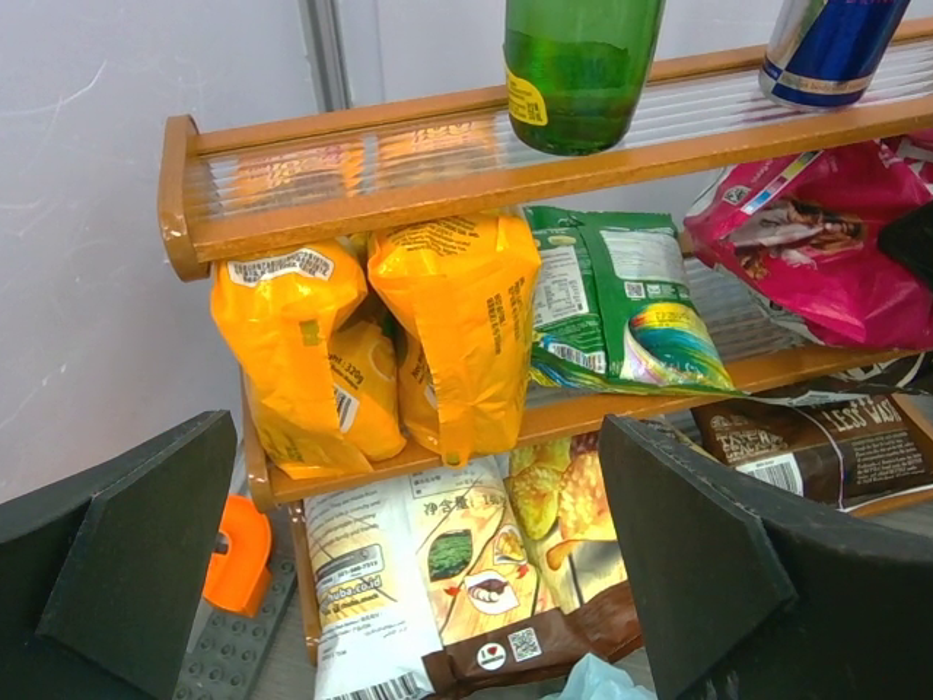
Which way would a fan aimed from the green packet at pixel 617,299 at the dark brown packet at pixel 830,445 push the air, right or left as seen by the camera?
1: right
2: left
1: right
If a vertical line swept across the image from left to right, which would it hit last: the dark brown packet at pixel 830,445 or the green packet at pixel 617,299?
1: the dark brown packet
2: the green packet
1: the dark brown packet
